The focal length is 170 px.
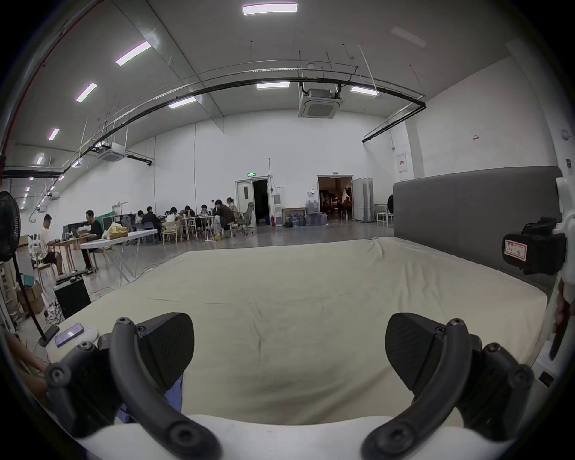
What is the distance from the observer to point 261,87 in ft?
15.012

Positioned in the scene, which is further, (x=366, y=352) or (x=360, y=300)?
(x=360, y=300)

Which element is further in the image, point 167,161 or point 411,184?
point 167,161

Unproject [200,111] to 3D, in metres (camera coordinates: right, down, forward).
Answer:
(-3.729, -5.078, 5.491)

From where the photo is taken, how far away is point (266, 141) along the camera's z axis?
672.6 cm

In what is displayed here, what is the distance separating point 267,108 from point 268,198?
4111 millimetres

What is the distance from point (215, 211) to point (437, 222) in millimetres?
4800

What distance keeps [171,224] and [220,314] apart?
5077 millimetres

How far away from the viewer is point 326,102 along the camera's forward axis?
3290 millimetres

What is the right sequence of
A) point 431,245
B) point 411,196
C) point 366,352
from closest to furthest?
1. point 366,352
2. point 431,245
3. point 411,196

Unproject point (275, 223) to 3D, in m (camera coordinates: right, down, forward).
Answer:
(-0.512, -0.306, 7.021)

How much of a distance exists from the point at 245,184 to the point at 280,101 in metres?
3.913

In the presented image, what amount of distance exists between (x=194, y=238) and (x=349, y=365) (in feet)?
19.408

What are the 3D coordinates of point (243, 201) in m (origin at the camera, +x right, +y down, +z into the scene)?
(-1.882, -1.271, 7.108)

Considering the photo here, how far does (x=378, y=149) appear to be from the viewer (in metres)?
6.987

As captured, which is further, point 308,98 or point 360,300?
point 308,98

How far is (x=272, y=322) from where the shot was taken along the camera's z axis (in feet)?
1.505

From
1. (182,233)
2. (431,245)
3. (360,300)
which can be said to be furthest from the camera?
(182,233)

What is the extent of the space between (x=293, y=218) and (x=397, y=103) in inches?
278.18

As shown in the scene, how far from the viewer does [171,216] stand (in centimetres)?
439.6

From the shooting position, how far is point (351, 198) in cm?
761.2

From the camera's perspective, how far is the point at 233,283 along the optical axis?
0.745 metres

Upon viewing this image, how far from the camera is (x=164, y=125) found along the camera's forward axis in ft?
18.513
